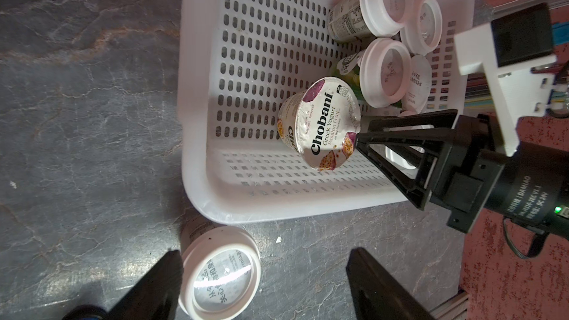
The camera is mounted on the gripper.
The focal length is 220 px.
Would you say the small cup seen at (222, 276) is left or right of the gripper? Left, I think.
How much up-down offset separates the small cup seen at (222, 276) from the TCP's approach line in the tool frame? Roughly 9.8 cm down.
